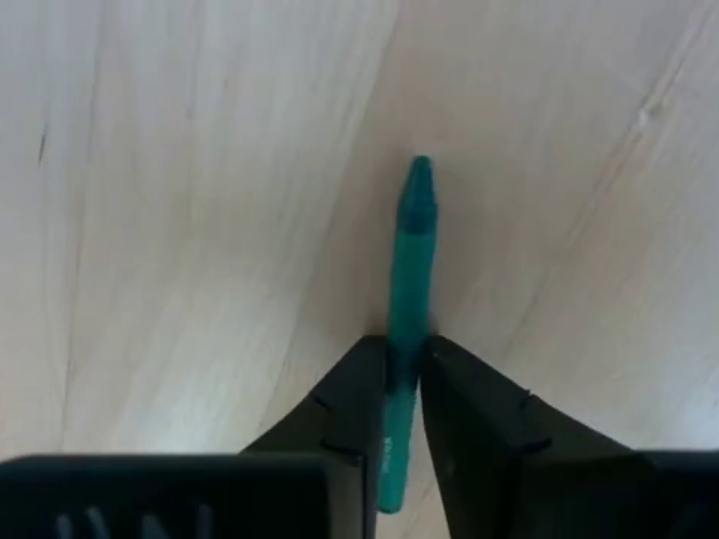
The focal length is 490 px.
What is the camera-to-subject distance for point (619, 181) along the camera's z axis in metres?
0.086

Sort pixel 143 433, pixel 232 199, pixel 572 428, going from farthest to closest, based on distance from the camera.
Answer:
pixel 143 433 → pixel 232 199 → pixel 572 428

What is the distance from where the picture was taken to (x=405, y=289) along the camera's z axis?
0.295 feet

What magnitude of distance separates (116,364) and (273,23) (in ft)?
0.247

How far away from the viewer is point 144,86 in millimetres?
81

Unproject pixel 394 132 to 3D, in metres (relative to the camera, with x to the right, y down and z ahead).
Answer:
(0.006, -0.023, 0.083)

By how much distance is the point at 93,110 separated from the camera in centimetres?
8.2

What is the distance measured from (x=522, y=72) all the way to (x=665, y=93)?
24 millimetres

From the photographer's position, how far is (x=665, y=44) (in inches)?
3.03

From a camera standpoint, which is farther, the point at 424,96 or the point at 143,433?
the point at 143,433

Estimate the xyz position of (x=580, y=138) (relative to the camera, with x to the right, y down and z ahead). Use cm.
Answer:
(3.8, -2.2, 8.3)

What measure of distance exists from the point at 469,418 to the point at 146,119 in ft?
0.236

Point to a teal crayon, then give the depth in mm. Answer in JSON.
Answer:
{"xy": [408, 285], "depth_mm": 90}

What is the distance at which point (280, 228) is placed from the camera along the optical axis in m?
0.090

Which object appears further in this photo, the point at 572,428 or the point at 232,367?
the point at 232,367

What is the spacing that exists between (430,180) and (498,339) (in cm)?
3.6

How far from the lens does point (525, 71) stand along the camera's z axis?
0.079 metres

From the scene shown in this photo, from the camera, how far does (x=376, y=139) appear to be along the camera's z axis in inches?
3.28
